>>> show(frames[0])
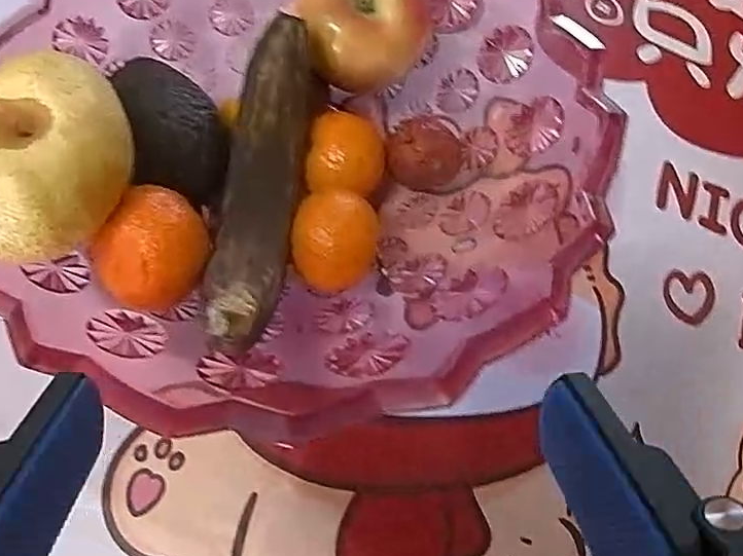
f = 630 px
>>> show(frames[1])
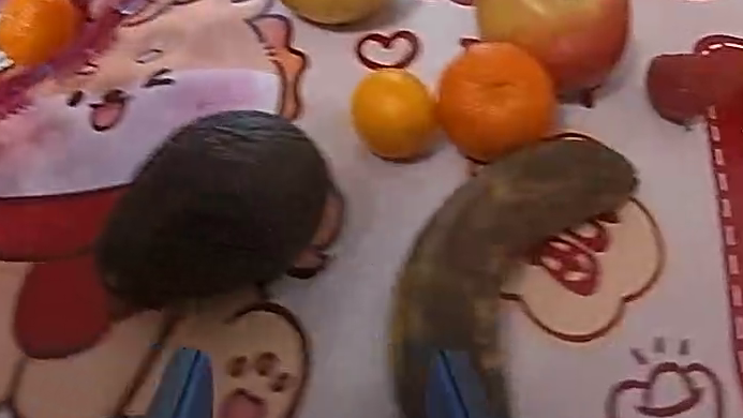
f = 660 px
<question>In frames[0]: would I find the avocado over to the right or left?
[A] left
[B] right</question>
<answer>A</answer>
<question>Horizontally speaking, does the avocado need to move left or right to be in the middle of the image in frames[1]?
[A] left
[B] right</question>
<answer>B</answer>
